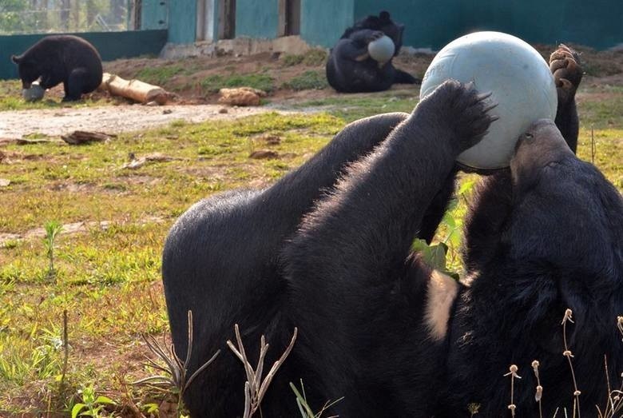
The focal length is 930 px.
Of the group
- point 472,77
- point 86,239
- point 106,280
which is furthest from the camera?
point 86,239

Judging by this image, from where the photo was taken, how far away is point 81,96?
2167cm

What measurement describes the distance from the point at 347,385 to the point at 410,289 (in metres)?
0.41

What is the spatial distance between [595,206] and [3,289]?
12.6ft

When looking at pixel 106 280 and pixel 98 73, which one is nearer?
pixel 106 280

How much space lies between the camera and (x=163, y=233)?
7.13m

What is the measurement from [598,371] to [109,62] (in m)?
27.2

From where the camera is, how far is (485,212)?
3.91m

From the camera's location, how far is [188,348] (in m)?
3.73

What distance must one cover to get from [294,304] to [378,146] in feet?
2.40

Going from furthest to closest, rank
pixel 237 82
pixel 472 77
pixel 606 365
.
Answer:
pixel 237 82 > pixel 472 77 > pixel 606 365

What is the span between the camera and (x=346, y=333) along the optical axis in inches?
130

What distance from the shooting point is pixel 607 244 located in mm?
3137

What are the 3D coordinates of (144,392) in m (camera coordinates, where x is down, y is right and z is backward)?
(0.79, -0.72, -3.99)

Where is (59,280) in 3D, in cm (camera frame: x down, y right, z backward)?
(45, -161, -592)

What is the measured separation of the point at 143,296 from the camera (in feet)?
17.3

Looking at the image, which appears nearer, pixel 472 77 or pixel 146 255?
pixel 472 77

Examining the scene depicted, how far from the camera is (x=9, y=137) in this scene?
1362cm

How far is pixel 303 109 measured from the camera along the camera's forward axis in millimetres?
15523

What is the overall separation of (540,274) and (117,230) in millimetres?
4820

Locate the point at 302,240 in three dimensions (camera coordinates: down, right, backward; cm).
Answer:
(12, -3, -340)

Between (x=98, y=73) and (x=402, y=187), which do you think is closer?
(x=402, y=187)

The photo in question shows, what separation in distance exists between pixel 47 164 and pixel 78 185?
1420 mm
